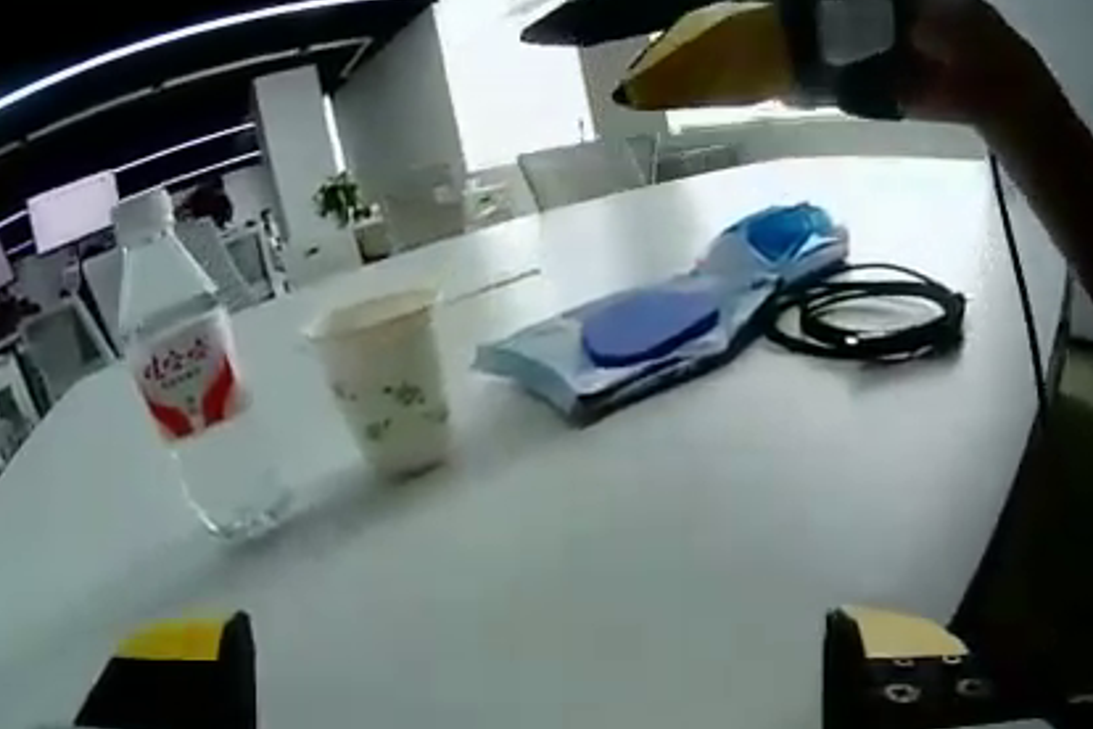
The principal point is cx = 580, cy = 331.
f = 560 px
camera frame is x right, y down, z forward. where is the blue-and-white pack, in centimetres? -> [2.7, 0.1, 34.6]
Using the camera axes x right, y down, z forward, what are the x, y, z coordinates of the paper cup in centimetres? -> [-8.0, -0.5, 25.0]
